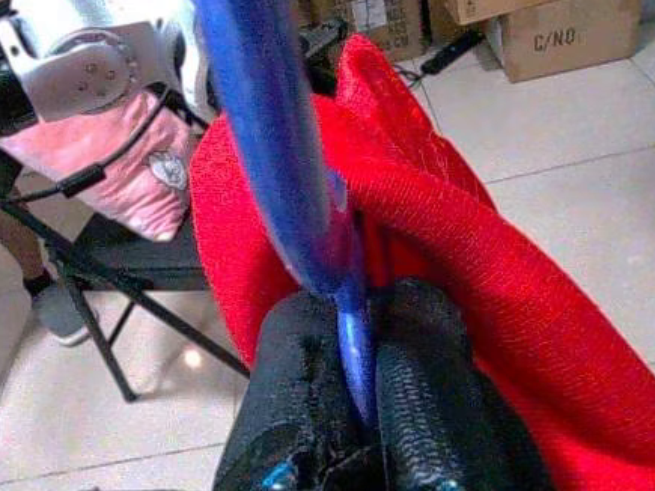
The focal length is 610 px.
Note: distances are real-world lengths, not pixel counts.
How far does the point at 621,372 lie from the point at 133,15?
0.304m

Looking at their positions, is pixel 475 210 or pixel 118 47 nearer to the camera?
pixel 475 210

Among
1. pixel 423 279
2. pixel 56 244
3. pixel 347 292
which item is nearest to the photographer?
pixel 347 292

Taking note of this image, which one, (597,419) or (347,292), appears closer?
(347,292)

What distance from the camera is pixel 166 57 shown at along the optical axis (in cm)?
33.3

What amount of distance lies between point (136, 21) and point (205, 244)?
0.817ft

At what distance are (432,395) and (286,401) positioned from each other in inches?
0.61

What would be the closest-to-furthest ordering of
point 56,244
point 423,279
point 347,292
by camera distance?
point 347,292 < point 423,279 < point 56,244

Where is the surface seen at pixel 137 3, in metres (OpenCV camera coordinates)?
(-0.100, -0.128, 0.324)

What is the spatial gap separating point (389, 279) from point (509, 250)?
18mm

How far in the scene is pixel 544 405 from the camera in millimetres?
99

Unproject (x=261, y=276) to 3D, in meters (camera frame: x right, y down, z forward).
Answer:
(-0.011, 0.005, 0.106)

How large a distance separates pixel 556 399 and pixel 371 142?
0.179ft

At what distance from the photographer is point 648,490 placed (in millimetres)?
96

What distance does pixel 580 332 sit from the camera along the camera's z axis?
93 millimetres

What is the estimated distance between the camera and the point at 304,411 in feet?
0.208

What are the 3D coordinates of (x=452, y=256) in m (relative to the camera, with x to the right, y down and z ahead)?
(0.018, 0.002, 0.090)

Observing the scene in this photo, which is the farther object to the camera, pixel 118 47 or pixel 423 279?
pixel 118 47

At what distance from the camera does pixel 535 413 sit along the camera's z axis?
10.0 cm

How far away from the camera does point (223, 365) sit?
1.303 meters

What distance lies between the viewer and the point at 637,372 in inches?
3.75

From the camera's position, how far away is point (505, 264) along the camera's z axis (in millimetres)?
90
